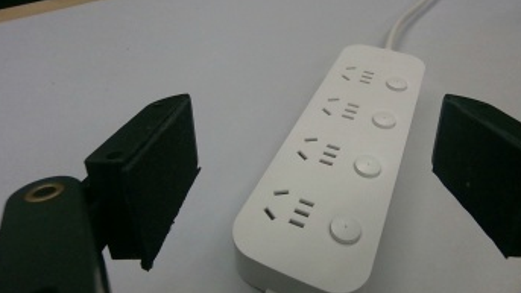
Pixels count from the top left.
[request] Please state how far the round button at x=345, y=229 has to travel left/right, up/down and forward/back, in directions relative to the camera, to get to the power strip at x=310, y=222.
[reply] 17 mm to the left, 2 mm up, 6 mm forward.
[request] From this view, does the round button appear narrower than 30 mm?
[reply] Yes.
